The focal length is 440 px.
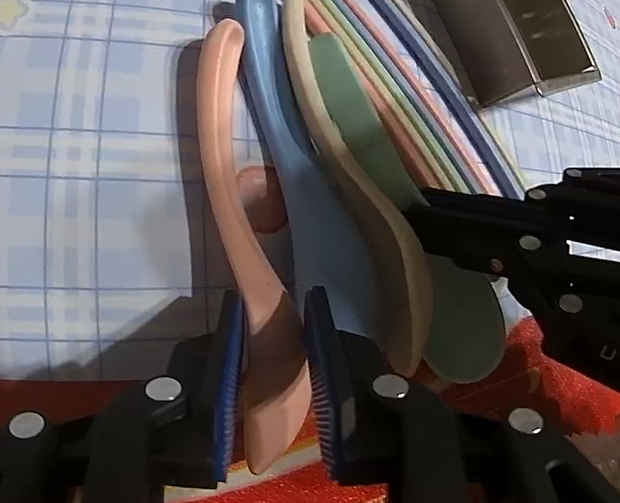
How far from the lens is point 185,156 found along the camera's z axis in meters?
0.140

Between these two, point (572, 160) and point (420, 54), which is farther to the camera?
point (572, 160)

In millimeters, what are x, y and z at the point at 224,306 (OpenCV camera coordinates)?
(-22, 14, 113)

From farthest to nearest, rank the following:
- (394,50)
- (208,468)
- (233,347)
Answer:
(394,50), (233,347), (208,468)

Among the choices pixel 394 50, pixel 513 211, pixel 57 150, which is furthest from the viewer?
pixel 394 50

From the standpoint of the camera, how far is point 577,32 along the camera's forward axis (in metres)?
0.212

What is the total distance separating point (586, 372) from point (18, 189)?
174 mm

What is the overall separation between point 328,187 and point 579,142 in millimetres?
220

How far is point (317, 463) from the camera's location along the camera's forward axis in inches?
6.00

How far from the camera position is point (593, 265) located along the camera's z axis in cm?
11.2

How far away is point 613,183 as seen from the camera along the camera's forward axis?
0.145 meters

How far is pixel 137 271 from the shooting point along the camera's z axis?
0.425 ft

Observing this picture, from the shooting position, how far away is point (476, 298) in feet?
0.518

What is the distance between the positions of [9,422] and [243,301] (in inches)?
2.87

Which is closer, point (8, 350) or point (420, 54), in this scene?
point (8, 350)

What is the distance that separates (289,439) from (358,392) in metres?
0.052

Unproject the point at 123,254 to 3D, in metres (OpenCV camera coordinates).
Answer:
(-0.057, 0.002, 0.128)

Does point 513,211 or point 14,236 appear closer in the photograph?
point 14,236

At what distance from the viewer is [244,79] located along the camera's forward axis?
0.152m

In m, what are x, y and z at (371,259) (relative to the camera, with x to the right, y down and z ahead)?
(0.021, 0.003, 0.147)

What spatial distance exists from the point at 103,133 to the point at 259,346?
3.24 inches

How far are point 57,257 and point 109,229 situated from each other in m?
0.019

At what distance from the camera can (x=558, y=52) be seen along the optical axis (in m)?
0.228
